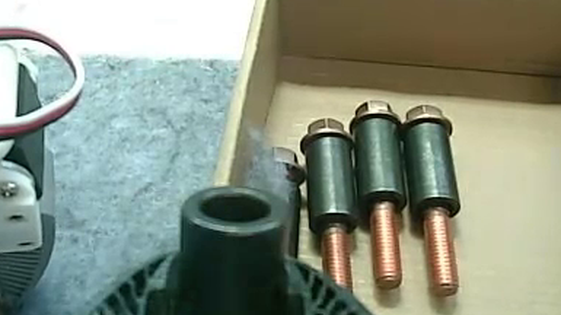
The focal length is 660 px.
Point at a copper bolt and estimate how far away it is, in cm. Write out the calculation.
Pixel: (440, 250)
Endpoints: (434, 207), (447, 295)
Apparent size = sqrt((447 - 434)**2 + (295 - 207)**2) = 89 px
Actual size ~ 3.2 cm
Depth = focal length * actual size / apparent size = 660 * 3.2 / 89 = 23.7 cm
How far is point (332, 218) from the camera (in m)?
0.232
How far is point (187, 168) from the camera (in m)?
0.265
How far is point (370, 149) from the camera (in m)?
0.247
